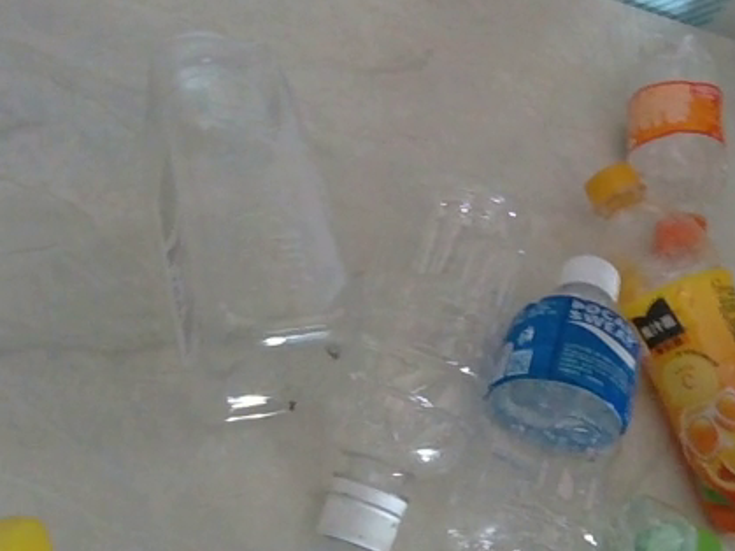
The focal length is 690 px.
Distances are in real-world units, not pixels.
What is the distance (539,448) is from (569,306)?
0.232 feet

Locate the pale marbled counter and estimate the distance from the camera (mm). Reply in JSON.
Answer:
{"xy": [0, 99], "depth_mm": 330}

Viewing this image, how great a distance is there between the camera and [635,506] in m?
0.280

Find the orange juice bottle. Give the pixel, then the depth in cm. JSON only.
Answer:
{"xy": [728, 415], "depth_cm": 31.7}

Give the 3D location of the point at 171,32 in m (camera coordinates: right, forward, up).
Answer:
(-0.107, 0.384, 0.133)

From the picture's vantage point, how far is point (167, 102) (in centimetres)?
26.1

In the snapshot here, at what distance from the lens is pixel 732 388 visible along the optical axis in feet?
1.047

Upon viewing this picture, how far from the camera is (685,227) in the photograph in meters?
0.403

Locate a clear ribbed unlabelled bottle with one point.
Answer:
(237, 221)

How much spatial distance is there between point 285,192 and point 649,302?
0.202 metres

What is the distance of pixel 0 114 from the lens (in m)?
0.326

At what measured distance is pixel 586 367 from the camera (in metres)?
0.285

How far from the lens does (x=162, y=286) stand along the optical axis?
309 mm

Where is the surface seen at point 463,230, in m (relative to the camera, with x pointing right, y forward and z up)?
(0.042, 0.299, 0.019)

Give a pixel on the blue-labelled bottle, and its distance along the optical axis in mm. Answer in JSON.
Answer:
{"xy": [562, 371], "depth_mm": 284}

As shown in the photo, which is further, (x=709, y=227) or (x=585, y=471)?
(x=709, y=227)

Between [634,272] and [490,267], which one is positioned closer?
[490,267]

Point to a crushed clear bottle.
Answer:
(404, 415)

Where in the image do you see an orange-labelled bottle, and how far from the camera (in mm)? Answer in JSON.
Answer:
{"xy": [672, 134], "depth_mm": 420}

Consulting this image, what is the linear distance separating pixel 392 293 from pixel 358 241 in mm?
82

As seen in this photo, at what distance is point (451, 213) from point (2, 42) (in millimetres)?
236

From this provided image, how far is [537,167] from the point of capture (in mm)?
428

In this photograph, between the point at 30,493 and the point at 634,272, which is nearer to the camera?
the point at 30,493
